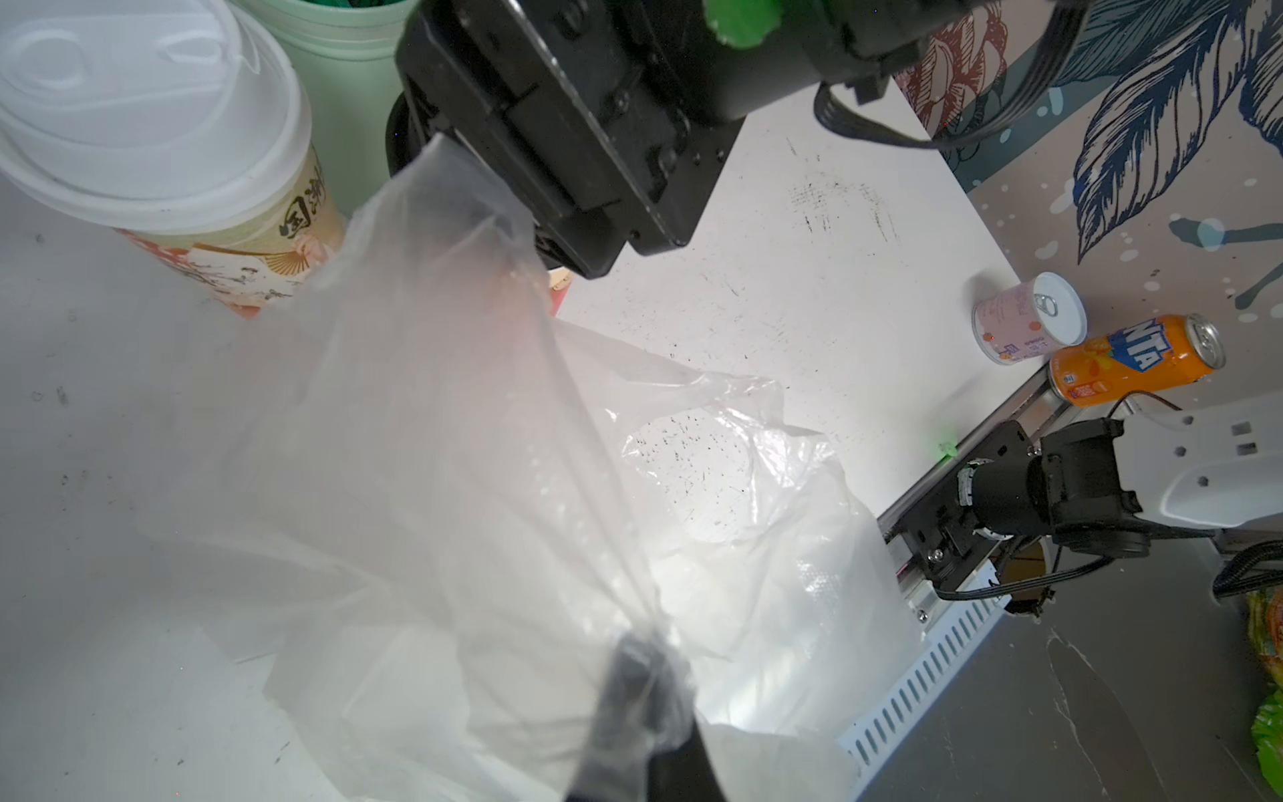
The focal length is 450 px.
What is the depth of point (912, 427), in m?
0.44
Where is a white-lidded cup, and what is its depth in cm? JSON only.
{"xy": [1031, 319], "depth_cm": 45.0}
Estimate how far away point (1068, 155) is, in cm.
50.8
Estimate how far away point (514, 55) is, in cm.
8.5
